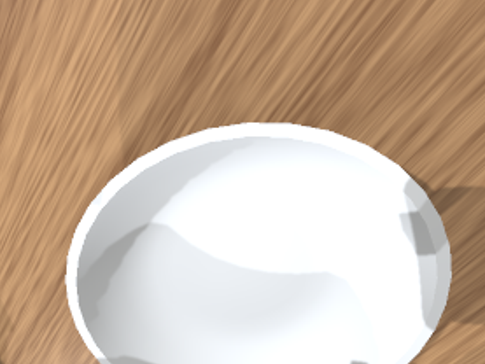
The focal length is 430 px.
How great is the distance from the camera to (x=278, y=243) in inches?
5.18

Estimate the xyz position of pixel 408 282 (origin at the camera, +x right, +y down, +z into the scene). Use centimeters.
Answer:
(4.2, 2.7, 12.6)

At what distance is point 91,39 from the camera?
0.109 metres

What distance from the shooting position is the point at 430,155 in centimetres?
12.9

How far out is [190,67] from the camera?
0.114 m

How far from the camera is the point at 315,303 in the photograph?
5.54 inches

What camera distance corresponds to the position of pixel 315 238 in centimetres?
13.2

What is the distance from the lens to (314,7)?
113mm

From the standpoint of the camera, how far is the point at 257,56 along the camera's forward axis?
115 millimetres

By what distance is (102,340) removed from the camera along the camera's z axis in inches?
4.82
